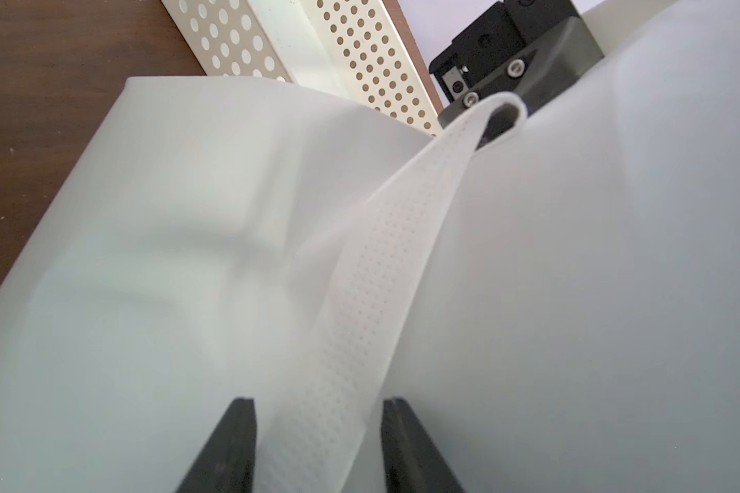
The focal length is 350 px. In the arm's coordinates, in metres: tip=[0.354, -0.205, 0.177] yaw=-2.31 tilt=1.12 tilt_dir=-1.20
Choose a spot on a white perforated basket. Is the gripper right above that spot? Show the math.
White perforated basket: pixel (208, 11)
Spot straight below the gripper: (319, 407)
Error right in the image ≈ -0.019 m
Error up in the image ≈ 0.245 m
Image right, in the arm's axes = (cos(yaw), sin(yaw)) = (cos(-2.31), sin(-2.31)) = (-0.674, -0.739)
Image up, in the arm's axes = (-sin(yaw), cos(yaw)) = (0.739, -0.674)
Move = error right × image right + error up × image up = -0.019 × (-0.674, -0.739) + 0.245 × (0.739, -0.674) = (0.194, -0.151) m
Target = tip + move = (0.354, -0.205) + (0.194, -0.151) = (0.548, -0.356) m
Distance to move = √(0.194² + (-0.151)²) = 0.246 m
Lined up (within 0.02 m)? 0.246 ≥ 0.02, so no
